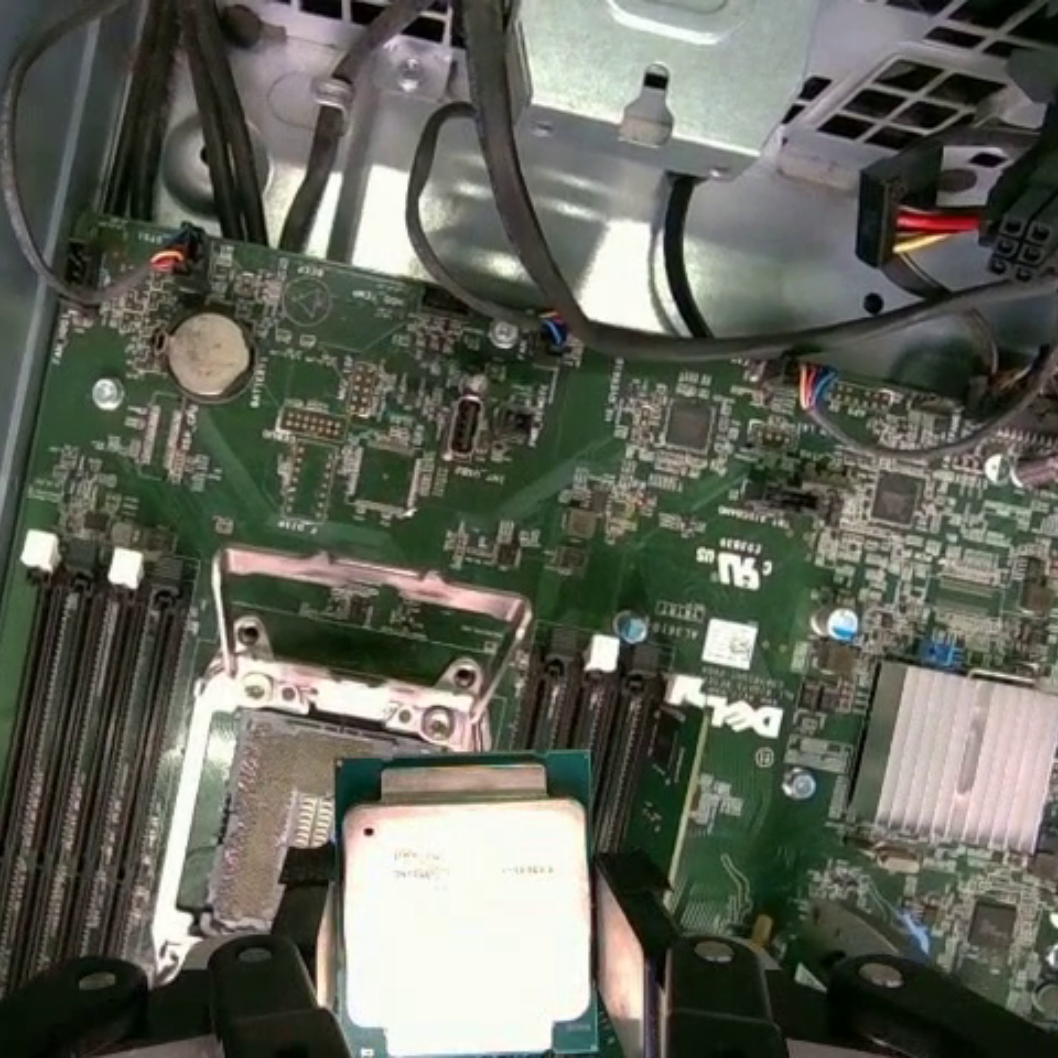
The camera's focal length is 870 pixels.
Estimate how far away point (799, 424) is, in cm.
22.7
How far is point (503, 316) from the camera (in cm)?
18.8
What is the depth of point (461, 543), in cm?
22.3
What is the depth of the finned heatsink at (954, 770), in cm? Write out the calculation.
Real span ≈ 4.3 cm
Endpoints: (941, 841), (973, 679)
Apparent span = √((973 - 941)² + (841 - 679)²) = 165 px
Depth = focal length · real span / apparent span = 870 · 4.3 / 165 = 22.7 cm
